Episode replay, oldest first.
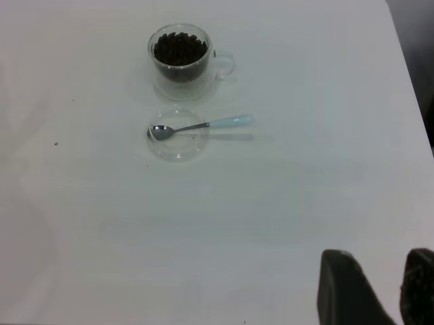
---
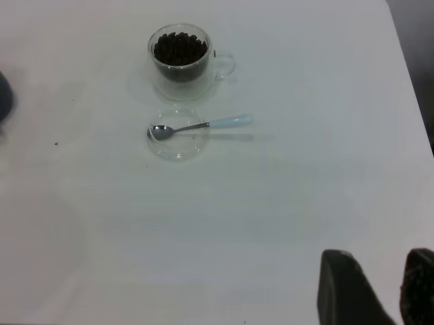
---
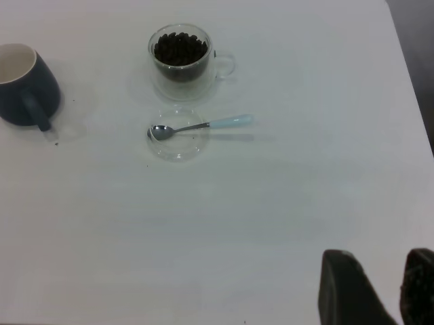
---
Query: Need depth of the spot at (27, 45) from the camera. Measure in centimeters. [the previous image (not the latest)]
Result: Maybe 65.8 cm.
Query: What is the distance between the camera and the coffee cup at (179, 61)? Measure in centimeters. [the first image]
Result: I'd say 56.0 cm.
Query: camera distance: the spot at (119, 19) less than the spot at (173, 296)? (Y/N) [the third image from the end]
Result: N.
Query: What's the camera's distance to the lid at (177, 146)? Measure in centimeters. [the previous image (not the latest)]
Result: 55.6 cm.
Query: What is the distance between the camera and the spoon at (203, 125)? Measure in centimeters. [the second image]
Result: That's 57.2 cm.
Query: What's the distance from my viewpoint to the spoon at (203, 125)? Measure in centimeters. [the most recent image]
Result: I'd estimate 57.3 cm.
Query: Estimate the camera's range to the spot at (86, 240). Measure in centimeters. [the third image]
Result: It's about 49.0 cm away.
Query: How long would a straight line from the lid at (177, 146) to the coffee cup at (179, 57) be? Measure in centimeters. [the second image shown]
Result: It's about 12.0 cm.
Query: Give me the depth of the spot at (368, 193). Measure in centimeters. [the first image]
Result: Its depth is about 51.3 cm.
